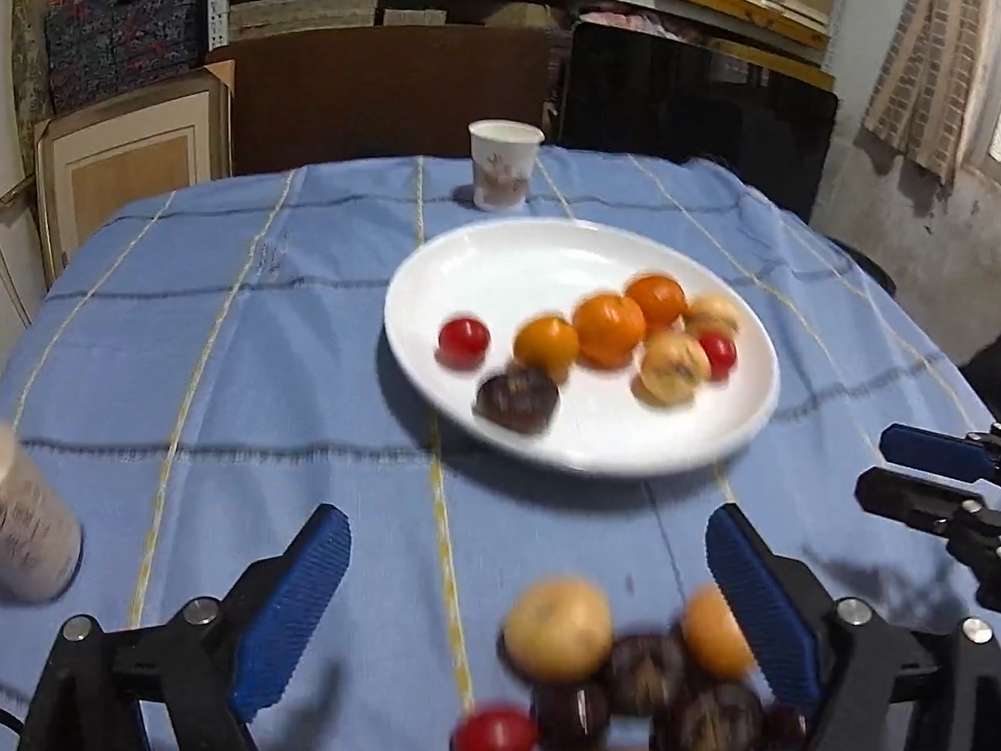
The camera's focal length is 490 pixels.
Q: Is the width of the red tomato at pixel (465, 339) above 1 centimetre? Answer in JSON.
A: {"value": true}
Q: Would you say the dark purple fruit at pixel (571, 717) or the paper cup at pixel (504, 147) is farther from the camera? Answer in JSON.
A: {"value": "paper cup"}
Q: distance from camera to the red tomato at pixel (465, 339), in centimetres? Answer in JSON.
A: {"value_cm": 27.7}
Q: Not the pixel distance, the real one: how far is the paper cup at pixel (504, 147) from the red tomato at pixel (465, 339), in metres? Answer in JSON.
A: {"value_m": 0.244}
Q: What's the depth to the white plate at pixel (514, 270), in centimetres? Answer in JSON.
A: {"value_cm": 37.1}
